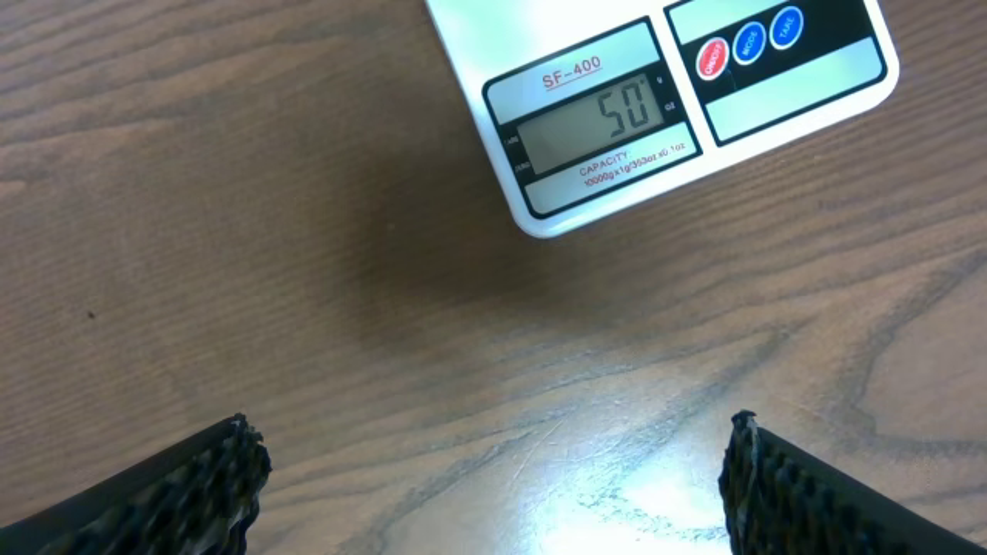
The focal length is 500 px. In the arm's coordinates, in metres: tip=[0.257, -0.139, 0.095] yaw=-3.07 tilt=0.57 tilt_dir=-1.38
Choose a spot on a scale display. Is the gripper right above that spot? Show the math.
Scale display: pixel (628, 97)
Spot straight below the gripper: (509, 391)
Error right in the image ~ 0.043 m
Error up in the image ~ 0.109 m
Image right, in the arm's axes = (cos(yaw), sin(yaw)) = (cos(-3.07), sin(-3.07)) = (-0.997, -0.072)
Image up, in the arm's axes = (-sin(yaw), cos(yaw)) = (0.072, -0.997)
Move = error right * image right + error up * image up = 0.043 * (-0.997, -0.072) + 0.109 * (0.072, -0.997) = (-0.035, -0.112) m
New position = tip + move = (0.257, -0.139) + (-0.035, -0.112) = (0.222, -0.251) m
Distance to move = sqrt((-0.035)**2 + (-0.112)**2) = 0.117 m
Lined up (within 0.02 m)? 0.117 >= 0.02, so no
